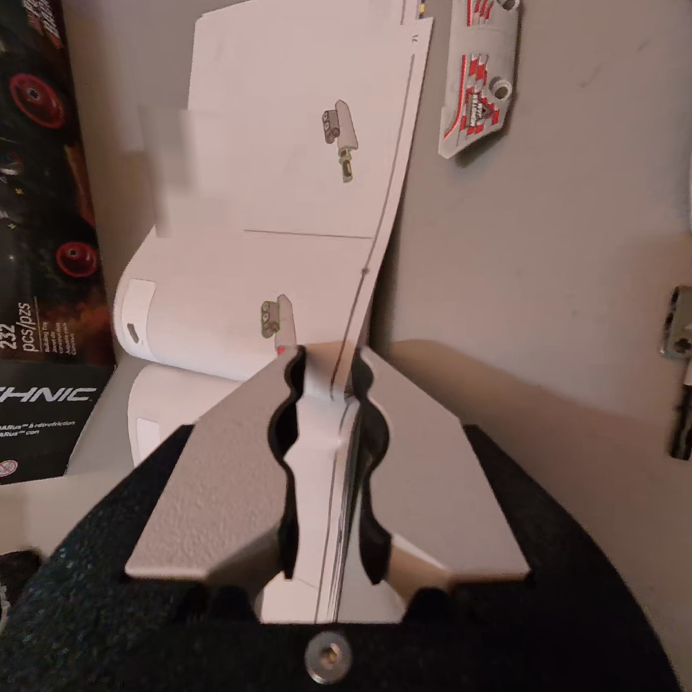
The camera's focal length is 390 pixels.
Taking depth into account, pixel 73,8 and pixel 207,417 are 34 centimetres apart.
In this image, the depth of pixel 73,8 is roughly 28 centimetres.
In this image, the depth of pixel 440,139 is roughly 16 centimetres.
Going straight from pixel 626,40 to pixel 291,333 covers 16 centimetres.
